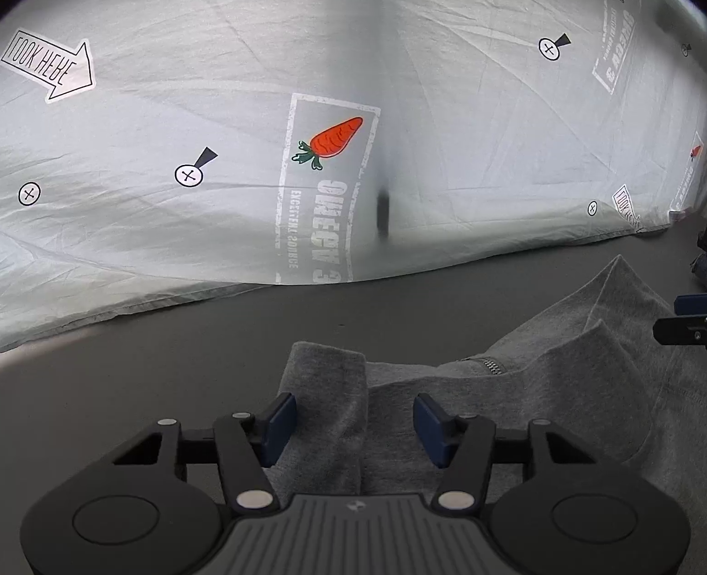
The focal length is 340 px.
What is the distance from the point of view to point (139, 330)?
12.93 inches

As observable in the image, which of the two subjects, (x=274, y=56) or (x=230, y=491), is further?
(x=274, y=56)

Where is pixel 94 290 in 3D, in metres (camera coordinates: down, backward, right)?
(-0.005, -0.327, -0.313)

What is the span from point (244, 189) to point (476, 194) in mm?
265

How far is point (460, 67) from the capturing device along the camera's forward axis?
0.899 ft

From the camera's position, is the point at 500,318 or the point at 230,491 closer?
the point at 230,491

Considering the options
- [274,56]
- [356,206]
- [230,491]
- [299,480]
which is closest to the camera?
[230,491]

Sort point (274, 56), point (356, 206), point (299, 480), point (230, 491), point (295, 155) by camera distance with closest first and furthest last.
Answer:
point (230, 491), point (299, 480), point (274, 56), point (295, 155), point (356, 206)

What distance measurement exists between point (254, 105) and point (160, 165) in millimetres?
106

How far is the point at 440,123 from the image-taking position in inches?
12.24

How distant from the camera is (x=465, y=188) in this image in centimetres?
37.6

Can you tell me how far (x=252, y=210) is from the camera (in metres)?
0.332

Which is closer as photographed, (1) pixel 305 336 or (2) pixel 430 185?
(1) pixel 305 336

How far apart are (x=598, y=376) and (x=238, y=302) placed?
336 mm

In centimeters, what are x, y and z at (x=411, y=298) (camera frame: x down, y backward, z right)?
(1.1, -35.4, 6.1)

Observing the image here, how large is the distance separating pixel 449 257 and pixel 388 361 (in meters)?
0.182

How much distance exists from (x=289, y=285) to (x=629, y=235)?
2.070ft

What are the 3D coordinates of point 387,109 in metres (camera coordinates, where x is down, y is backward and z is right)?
(-0.170, -0.294, 0.032)

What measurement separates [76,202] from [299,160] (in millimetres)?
239

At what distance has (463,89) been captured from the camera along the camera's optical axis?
289 millimetres

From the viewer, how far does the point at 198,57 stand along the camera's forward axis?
0.741ft

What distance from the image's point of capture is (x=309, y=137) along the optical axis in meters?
0.298

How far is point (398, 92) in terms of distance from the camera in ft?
0.929
